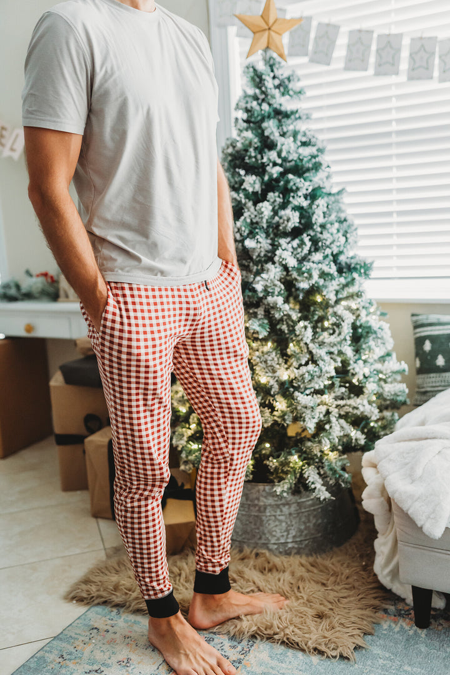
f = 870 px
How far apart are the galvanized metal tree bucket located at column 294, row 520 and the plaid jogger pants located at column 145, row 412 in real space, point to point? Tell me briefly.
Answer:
Straight line: 0.75 metres.
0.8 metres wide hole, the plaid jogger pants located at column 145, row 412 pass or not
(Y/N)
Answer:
Y
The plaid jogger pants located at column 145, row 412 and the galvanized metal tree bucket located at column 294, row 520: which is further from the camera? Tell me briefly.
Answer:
Probably the galvanized metal tree bucket.
